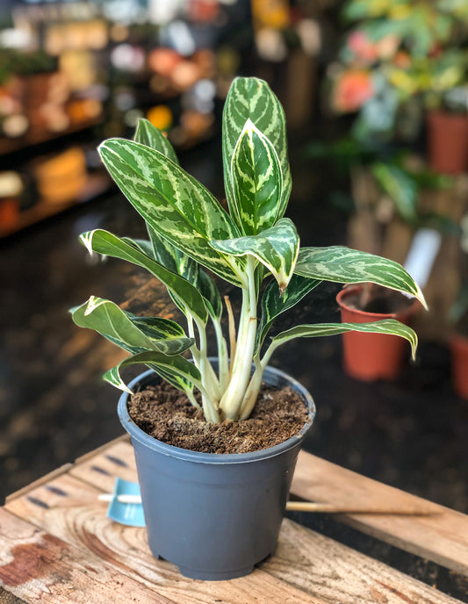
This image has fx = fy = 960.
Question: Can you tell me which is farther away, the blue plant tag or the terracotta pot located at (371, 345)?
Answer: terracotta pot

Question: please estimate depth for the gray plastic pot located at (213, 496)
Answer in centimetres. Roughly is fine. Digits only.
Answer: 70

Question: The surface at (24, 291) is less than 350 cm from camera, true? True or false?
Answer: true

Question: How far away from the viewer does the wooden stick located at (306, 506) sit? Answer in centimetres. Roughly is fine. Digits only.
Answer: 81

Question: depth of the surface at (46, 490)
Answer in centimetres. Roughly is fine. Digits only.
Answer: 82

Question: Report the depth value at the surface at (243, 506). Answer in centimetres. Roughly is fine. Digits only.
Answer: 70

